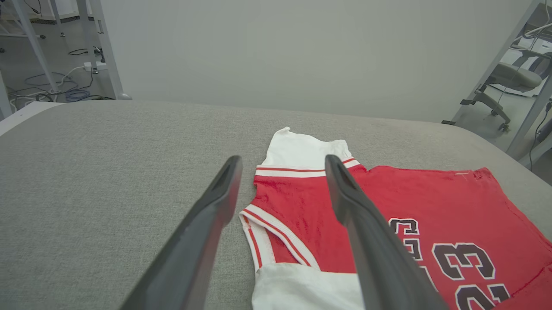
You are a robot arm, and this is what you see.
Q1. Which of the spot at pixel (158, 95) or the spot at pixel (68, 88) is the shorter distance from the camera?
A1. the spot at pixel (158, 95)

Q2. How far would I have to move to get from the spot at pixel (72, 246) to the spot at pixel (489, 269) in a straight line?
A2. roughly 17.9in

Q3. Where along the depth axis is the spot at pixel (486, 251), counting from the camera?
A3. roughly 10.1in

Q4. how far is it the spot at pixel (93, 265) to the spot at pixel (158, 95)
A4. roughly 24.1in

Q5. Estimate depth: the spot at pixel (72, 246).
A5. roughly 7.4in

Q6. Given the spot at pixel (93, 265) and the spot at pixel (310, 34), return the one farther from the camera.
A6. the spot at pixel (310, 34)

Q7. please estimate depth for the spot at pixel (489, 269)
A7. roughly 9.4in

